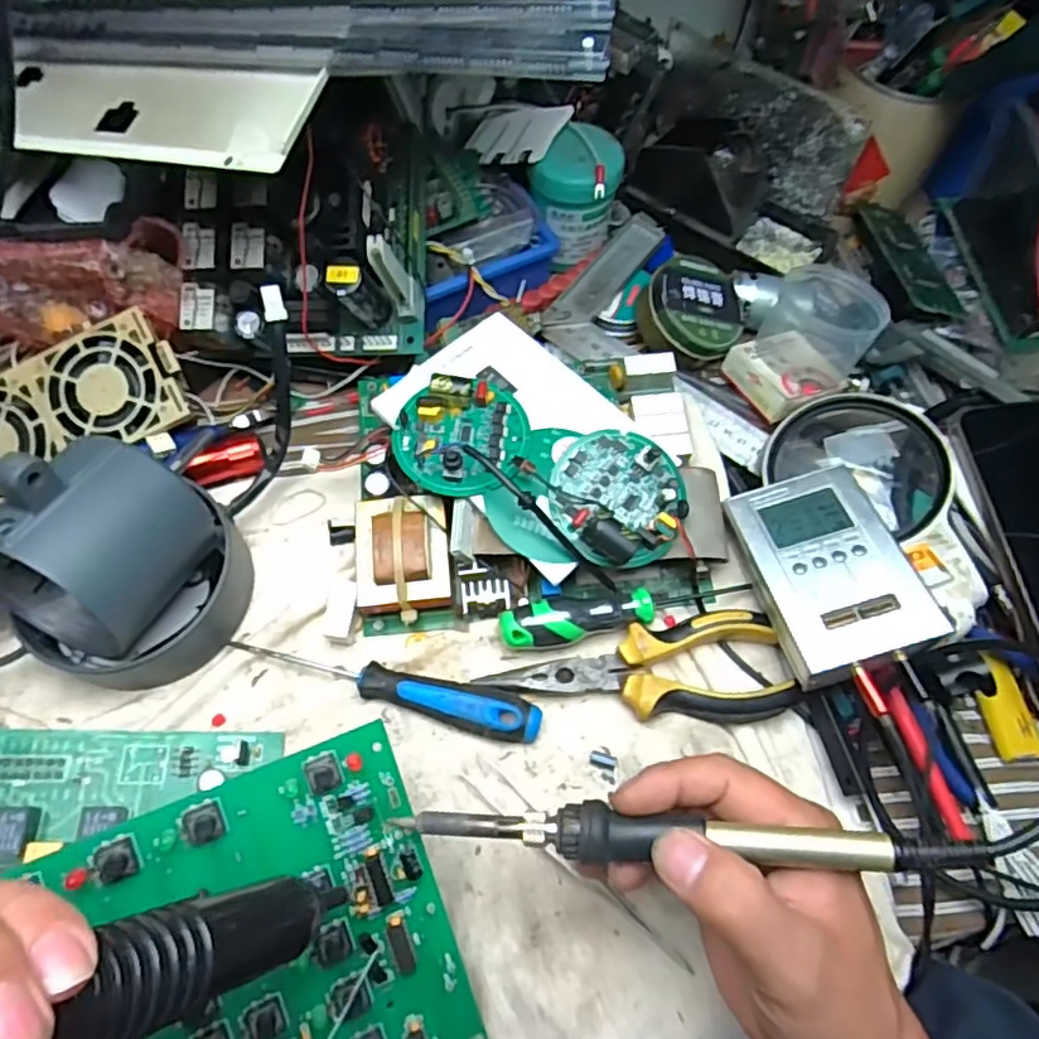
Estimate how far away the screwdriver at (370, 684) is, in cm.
35.5
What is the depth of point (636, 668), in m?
0.34
